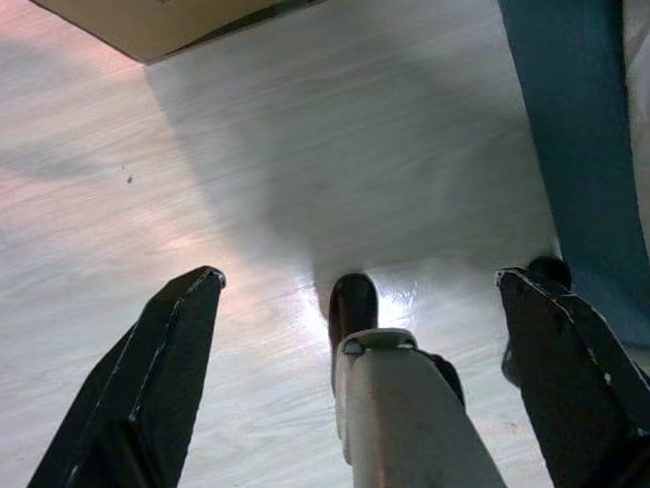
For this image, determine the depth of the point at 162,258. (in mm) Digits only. 635
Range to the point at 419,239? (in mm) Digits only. 637
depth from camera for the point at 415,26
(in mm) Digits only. 609
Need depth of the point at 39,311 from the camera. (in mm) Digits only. 636
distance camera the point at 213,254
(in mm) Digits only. 634
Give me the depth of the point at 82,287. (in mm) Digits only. 633
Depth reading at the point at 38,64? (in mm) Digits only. 606
